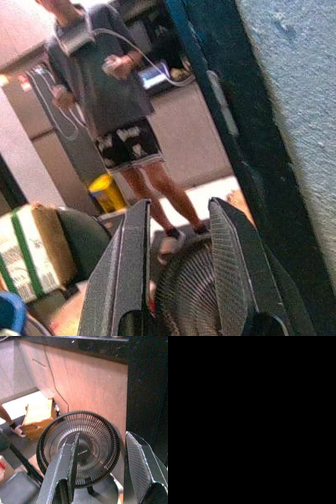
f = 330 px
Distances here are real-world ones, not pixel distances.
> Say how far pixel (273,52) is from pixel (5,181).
46.3 inches
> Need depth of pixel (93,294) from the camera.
2.9 inches
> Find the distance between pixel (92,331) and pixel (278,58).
7.4 inches
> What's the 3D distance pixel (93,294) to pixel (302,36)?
7.3 inches
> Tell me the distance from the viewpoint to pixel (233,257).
3.3 inches
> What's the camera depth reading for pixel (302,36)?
7.6 inches
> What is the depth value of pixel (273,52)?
7.9 inches
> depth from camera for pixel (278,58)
7.9 inches
